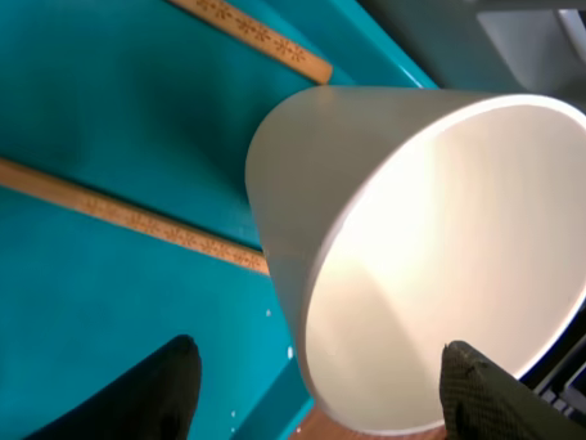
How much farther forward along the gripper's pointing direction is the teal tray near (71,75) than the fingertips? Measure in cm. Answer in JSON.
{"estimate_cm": 4.6}
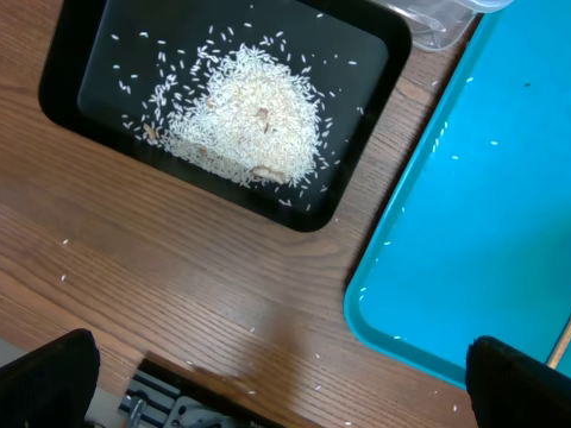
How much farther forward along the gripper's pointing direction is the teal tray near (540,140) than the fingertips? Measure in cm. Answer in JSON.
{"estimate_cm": 25.6}
